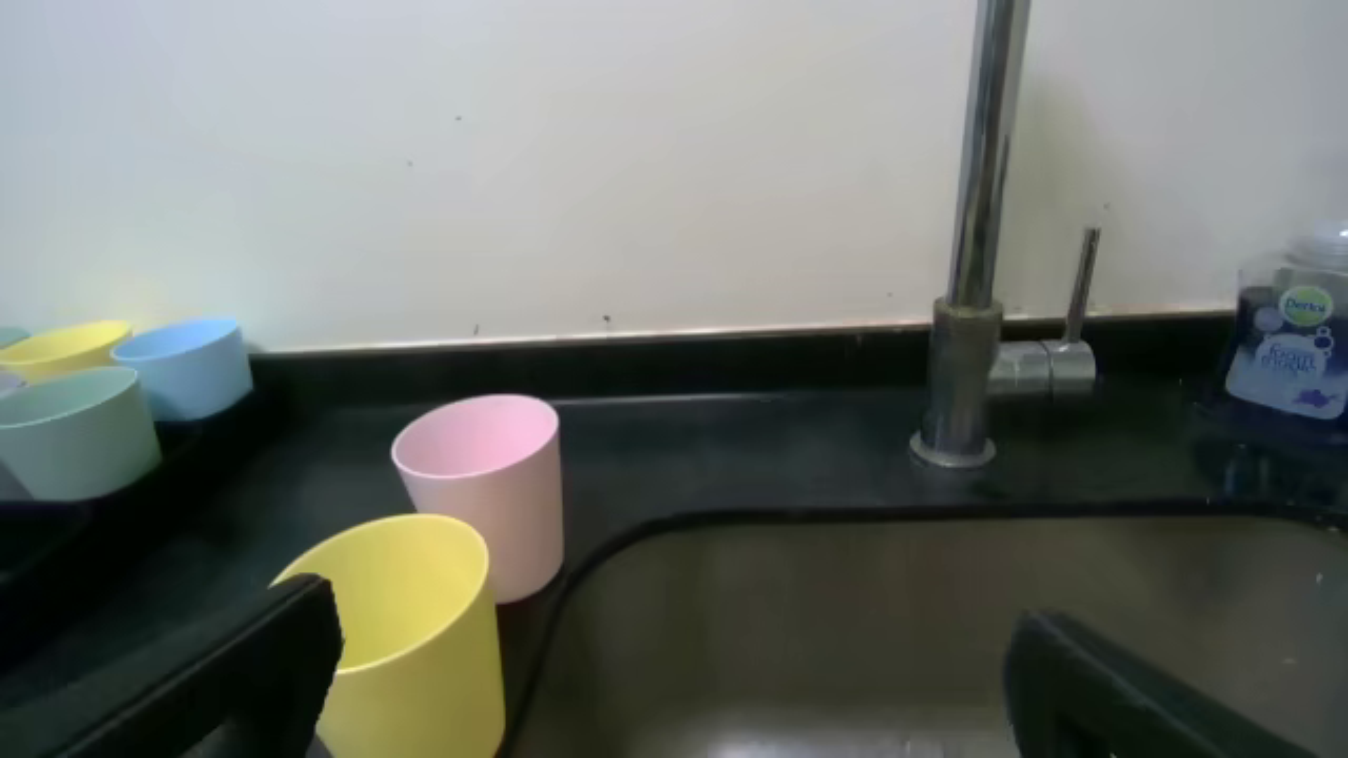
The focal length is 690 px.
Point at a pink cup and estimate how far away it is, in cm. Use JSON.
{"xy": [485, 495], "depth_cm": 29.4}
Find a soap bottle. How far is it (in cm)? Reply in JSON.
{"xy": [1287, 335], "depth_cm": 40.3}
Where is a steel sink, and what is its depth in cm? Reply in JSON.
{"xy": [885, 630], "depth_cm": 31.7}
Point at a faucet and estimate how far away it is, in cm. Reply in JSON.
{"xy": [980, 232], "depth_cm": 37.2}
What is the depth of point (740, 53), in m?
0.429
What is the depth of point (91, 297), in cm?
53.8
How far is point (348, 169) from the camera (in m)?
0.477
